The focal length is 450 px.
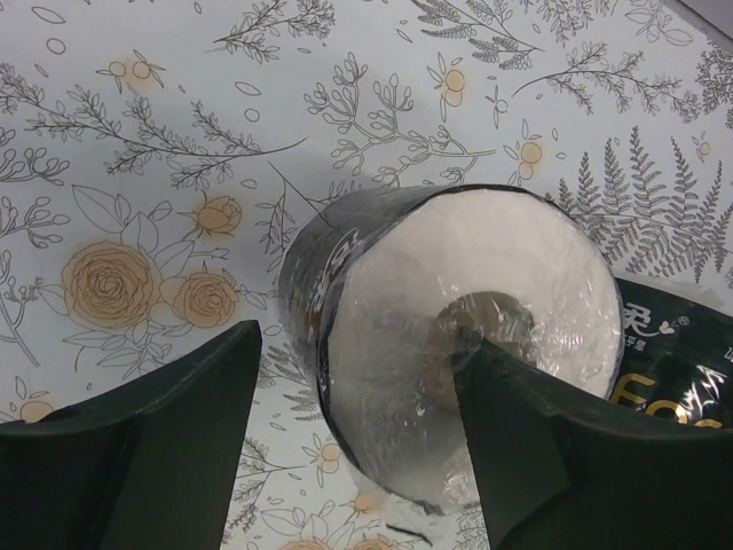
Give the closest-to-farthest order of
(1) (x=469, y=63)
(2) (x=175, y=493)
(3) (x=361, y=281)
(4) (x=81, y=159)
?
(2) (x=175, y=493) → (3) (x=361, y=281) → (4) (x=81, y=159) → (1) (x=469, y=63)

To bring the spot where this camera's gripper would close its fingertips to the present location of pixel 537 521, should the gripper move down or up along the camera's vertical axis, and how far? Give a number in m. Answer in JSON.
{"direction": "down", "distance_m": 0.024}

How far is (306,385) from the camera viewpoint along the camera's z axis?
0.753 ft

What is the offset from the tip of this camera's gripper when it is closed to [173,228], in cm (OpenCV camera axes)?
(-8.1, -4.1, 5.1)

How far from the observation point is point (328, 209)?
212 mm

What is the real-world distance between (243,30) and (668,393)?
23.1 cm

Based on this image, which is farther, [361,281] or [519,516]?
[361,281]

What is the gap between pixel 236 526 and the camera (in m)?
0.23

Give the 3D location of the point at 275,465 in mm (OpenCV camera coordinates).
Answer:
(-43, 97, 232)

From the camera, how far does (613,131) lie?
0.25 meters

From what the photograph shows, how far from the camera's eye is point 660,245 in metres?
0.28

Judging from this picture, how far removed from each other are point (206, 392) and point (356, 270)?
0.05 m

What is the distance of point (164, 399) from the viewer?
8.2 cm

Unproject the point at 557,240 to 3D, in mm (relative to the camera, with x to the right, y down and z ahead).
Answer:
(58, -11, 130)

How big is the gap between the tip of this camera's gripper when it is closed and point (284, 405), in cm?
9.7

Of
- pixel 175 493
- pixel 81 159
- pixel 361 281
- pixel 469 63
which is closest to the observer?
pixel 175 493

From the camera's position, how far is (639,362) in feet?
0.58

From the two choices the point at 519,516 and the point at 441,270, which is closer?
the point at 519,516

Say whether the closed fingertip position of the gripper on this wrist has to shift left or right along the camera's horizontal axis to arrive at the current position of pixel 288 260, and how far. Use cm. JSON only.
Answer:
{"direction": "left", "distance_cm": 3.1}

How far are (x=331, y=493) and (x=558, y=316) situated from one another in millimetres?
168

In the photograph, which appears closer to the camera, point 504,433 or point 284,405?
point 504,433

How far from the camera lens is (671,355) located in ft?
0.57

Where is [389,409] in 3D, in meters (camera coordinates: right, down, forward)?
(0.009, 0.036, 0.124)

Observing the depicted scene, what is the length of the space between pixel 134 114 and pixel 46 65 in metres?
0.04

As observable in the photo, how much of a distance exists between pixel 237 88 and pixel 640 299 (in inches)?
7.63

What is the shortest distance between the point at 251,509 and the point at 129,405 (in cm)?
18.3

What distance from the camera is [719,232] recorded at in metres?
0.29
